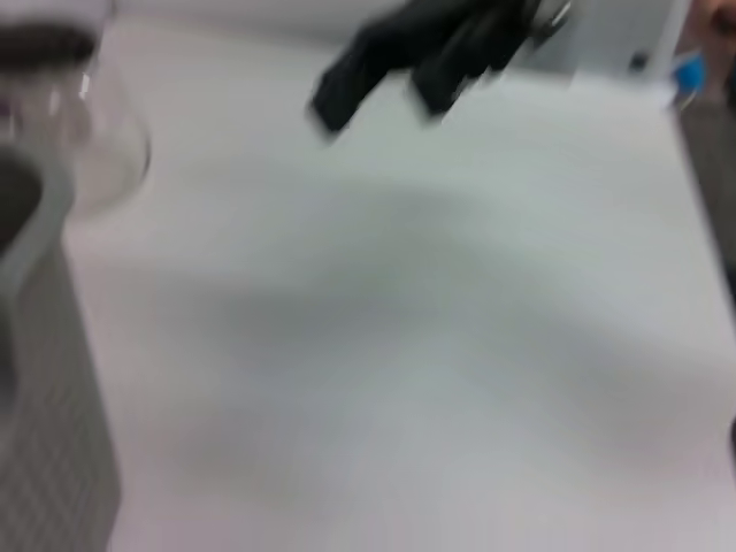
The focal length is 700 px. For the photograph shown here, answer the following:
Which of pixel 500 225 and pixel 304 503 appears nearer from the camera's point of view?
pixel 304 503

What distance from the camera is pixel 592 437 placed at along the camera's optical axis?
1.259ft

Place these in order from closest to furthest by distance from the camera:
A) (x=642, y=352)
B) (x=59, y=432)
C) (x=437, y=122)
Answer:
(x=59, y=432) < (x=642, y=352) < (x=437, y=122)

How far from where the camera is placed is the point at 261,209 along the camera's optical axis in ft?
1.653

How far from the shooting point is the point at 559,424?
389 mm

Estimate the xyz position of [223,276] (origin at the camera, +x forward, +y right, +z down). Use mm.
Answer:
(452, -88, -2)

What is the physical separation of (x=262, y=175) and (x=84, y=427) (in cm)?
30.7

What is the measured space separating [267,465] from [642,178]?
38.4 cm

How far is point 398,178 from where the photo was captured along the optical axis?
0.543 meters

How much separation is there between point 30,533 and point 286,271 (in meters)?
0.256

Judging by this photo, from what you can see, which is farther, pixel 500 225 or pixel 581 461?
pixel 500 225

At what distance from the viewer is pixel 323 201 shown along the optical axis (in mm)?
516

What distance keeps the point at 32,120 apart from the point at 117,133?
2.52 inches

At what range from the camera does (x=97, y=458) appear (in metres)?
0.276

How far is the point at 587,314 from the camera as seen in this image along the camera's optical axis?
451mm

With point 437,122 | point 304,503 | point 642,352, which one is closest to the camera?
point 304,503

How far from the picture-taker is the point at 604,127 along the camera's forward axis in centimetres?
61.7

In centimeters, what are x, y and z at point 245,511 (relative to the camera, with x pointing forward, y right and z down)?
(33.9, -5.5, 11.1)

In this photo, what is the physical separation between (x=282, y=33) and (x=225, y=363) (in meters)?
0.424

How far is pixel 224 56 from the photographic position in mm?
660

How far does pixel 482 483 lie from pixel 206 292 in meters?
0.203

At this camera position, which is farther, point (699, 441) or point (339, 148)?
point (339, 148)

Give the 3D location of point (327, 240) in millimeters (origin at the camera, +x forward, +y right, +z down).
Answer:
(484, -23, -27)
